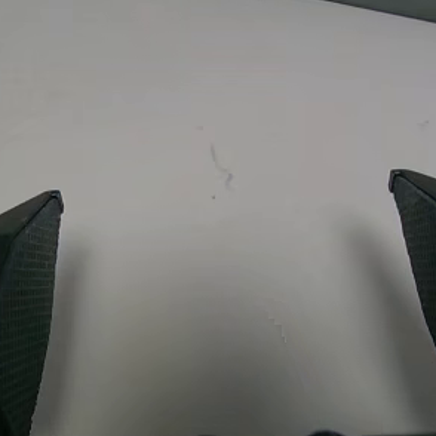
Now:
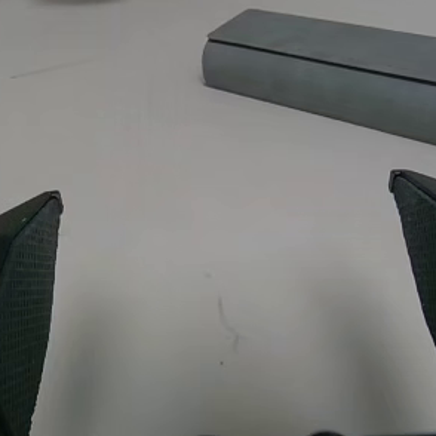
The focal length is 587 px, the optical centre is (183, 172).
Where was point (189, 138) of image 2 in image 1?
[181, 18]
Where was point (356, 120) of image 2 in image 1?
[351, 2]
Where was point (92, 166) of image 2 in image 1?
[82, 41]
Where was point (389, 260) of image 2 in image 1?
[382, 119]
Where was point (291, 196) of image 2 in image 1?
[284, 66]
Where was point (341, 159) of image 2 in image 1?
[336, 36]
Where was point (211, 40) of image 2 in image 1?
out of view
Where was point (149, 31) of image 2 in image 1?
out of view
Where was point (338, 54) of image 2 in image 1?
out of view
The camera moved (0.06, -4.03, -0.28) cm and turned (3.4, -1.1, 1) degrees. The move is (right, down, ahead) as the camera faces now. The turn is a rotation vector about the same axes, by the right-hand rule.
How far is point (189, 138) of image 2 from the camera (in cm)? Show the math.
Same point in image 1: (181, 18)
Lens distortion: small
Corrected for the turn = (181, 18) rotated by (-3.4, 1.1, -1) degrees = (190, 55)
Disparity in y = 55 − 138 = -83 px
Pixels from centre = 55 − 172 = -117 px
Depth = (focal length × move down − pixels from centre × move ahead) ÷ disparity = (587 × (-4.03) − (-117) × (-0.28)) ÷ (-83) = (-2365.61 − 32.76) ÷ (-83) = -2398.37 ÷ (-83) = 28.9 cm
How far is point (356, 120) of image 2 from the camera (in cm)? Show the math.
Same point in image 1: (351, 2)
Lens distortion: small
Corrected for the turn = (351, 2) rotated by (-3.4, 1.1, -1) degrees = (358, 35)
Disparity in y = 35 − 120 = -85 px
Pixels from centre = 35 − 172 = -137 px
Depth = (focal length × move down − pixels from centre × move ahead) ÷ disparity = (587 × (-4.03) − (-137) × (-0.28)) ÷ (-85) = (-2365.61 − 38.36) ÷ (-85) = -2403.97 ÷ (-85) = 28.3 cm
